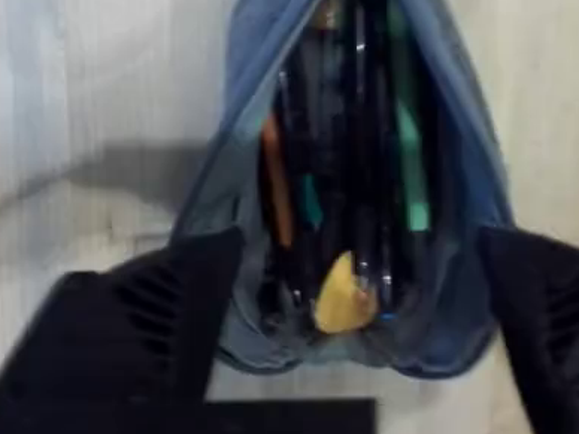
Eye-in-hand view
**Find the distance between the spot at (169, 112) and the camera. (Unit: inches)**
Approximately 10.7 inches

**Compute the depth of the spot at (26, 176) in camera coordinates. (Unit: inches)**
Approximately 10.6 inches

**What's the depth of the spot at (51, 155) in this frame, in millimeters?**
Approximately 269 millimeters

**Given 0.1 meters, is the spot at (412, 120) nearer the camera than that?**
No

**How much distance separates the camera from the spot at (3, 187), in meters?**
Approximately 0.269 meters

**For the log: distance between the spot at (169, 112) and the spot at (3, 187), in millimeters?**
Approximately 82 millimeters

